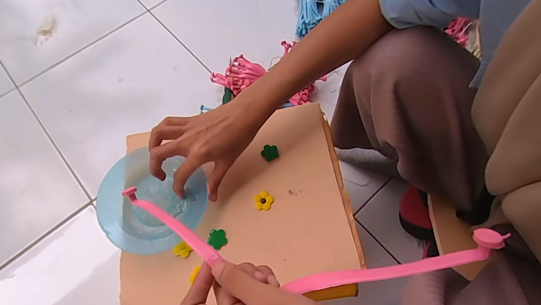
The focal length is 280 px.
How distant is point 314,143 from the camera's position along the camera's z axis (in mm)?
388

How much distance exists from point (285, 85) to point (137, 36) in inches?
24.74

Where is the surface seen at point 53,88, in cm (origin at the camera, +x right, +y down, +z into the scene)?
(-52.5, -15.4, 68.3)

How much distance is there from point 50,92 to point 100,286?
46.9cm

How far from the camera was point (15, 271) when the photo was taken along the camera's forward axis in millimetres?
542

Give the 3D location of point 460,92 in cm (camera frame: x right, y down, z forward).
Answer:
(19.9, -6.3, 29.6)

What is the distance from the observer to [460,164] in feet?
1.19

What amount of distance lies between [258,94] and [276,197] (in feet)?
0.44

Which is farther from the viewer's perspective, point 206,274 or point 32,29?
point 32,29

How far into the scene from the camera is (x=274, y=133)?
394 millimetres

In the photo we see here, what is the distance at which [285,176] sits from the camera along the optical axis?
37.3 centimetres

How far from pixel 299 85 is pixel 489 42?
0.589 ft

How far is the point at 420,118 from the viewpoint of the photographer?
12.55 inches

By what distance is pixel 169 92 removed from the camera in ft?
2.42

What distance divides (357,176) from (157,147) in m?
0.45

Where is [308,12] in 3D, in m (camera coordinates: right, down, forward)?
(0.095, -0.354, 0.712)

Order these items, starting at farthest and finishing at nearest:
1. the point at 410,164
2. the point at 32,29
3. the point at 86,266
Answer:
1. the point at 32,29
2. the point at 86,266
3. the point at 410,164

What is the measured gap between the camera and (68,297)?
0.54 meters

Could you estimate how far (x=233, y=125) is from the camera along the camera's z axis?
32.3 cm

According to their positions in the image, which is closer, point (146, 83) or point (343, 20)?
point (343, 20)

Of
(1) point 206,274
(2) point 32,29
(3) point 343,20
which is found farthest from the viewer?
(2) point 32,29

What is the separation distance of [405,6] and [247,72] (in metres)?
0.43

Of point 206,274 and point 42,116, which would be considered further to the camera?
point 42,116
